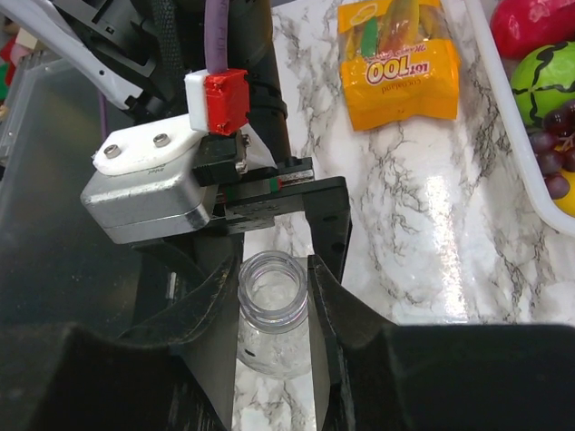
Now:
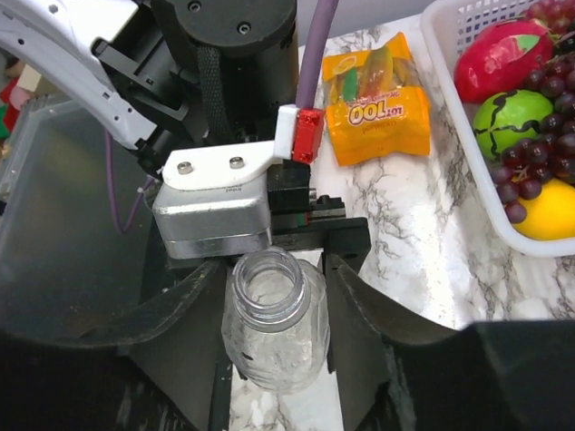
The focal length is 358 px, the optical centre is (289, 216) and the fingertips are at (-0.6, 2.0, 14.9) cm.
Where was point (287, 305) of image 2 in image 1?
[292, 310]
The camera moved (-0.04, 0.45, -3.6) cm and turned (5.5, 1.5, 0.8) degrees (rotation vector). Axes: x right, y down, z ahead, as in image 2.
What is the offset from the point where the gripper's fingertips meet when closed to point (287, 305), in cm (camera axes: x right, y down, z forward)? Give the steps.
Same point in image 1: (292, 310)
Lens distortion: small
With the camera's turn undone = (292, 310) rotated by (-5.5, -1.5, -0.8) degrees = (284, 348)
Parallax in y = 348 - 305 = 43 px
Pixels from centre = 348 - 216 = 132 px
Depth = (focal length × move down - pixels from centre × move ahead) / parallax = (358 × 0.45 - 132 × (-3.6)) / 43 = (161.1 - (-475.2)) / 43 = 636.3 / 43 = 14.8 cm
Right of the camera = (x - centre x) × depth / focal length = (287 - 289) × 14.8 / 358 = -0.1 cm
Down from the camera = (y - centre y) × depth / focal length = (305 - 216) × 14.8 / 358 = 3.7 cm
From the fingertips = (right, down, depth) - fingertips = (-0.1, 3.7, 14.8) - (-0.6, 2.0, 14.9) = (0.5, 1.7, -0.1) cm
If I closed now, would that point be between the fingertips? maybe
